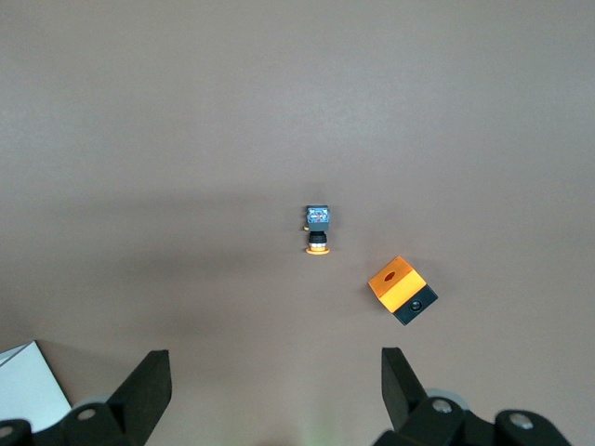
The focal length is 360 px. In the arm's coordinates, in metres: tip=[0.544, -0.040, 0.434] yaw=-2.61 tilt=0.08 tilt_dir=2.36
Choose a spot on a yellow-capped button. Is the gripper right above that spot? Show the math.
Yellow-capped button: pixel (319, 228)
Going straight down, the gripper lands at: (285, 210)
Error right in the image ≈ 0.054 m
Error up in the image ≈ -0.026 m
Image right, in the arm's axes = (cos(yaw), sin(yaw)) = (cos(-2.61), sin(-2.61)) = (-0.862, -0.507)
Image up, in the arm's axes = (-sin(yaw), cos(yaw)) = (0.507, -0.862)
Move = error right * image right + error up * image up = 0.054 * (-0.862, -0.507) + (-0.026) * (0.507, -0.862) = (-0.060, -0.005) m
Goal = tip + move = (0.544, -0.040) + (-0.060, -0.005) = (0.484, -0.045) m
Distance to move = sqrt((-0.060)^2 + (-0.005)^2) = 0.060 m
Lined up (within 0.02 m)? 0.060 >= 0.02, so no
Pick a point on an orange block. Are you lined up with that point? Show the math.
Orange block: pixel (400, 288)
Going straight down, the gripper lands at: (285, 210)
Error right in the image ≈ 0.176 m
Error up in the image ≈ -0.114 m
Image right, in the arm's axes = (cos(yaw), sin(yaw)) = (cos(-2.61), sin(-2.61)) = (-0.862, -0.507)
Image up, in the arm's axes = (-sin(yaw), cos(yaw)) = (0.507, -0.862)
Move = error right * image right + error up * image up = 0.176 * (-0.862, -0.507) + (-0.114) * (0.507, -0.862) = (-0.210, 0.009) m
Goal = tip + move = (0.544, -0.040) + (-0.210, 0.009) = (0.334, -0.031) m
Distance to move = sqrt((-0.210)^2 + 0.009^2) = 0.210 m
Lined up (within 0.02 m)? 0.210 >= 0.02, so no
